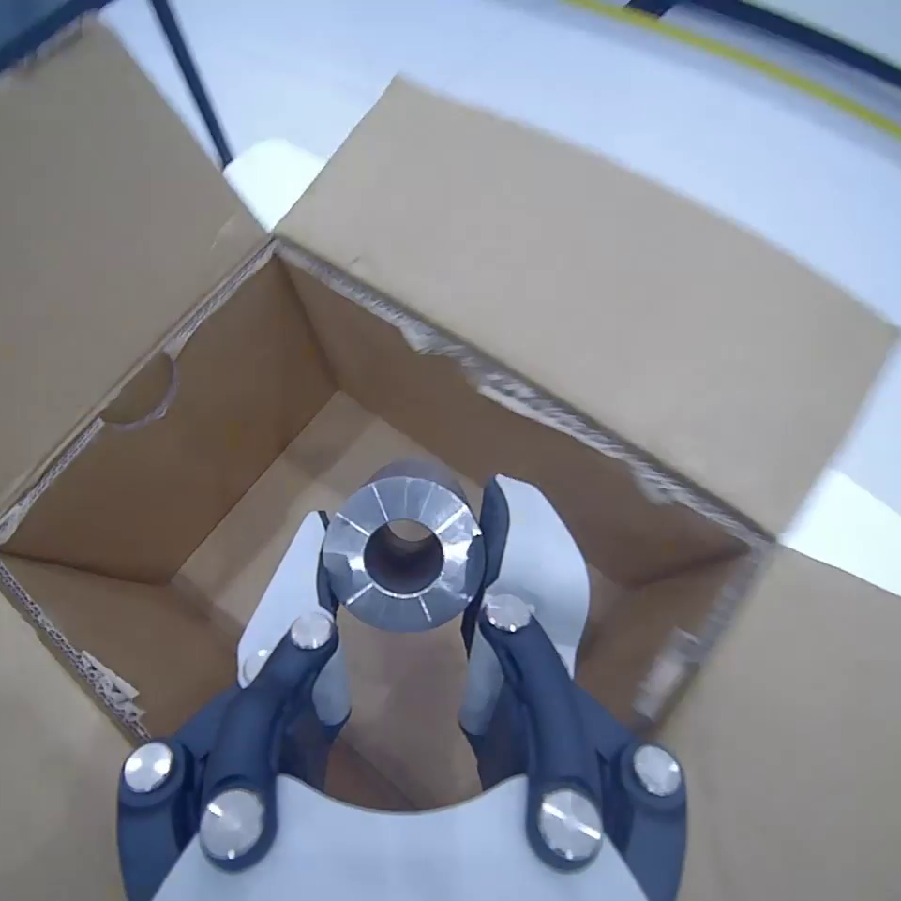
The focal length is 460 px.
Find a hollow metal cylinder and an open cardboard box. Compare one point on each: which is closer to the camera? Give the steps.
Hollow metal cylinder: pixel (449, 567), depth ≈ 10.2 cm
Open cardboard box: pixel (493, 282), depth ≈ 22.7 cm
Compare the depths: 10.2 < 22.7
Closer to the camera: hollow metal cylinder
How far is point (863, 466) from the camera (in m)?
0.964
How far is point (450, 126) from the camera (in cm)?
24.6
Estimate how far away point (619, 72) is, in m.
1.406
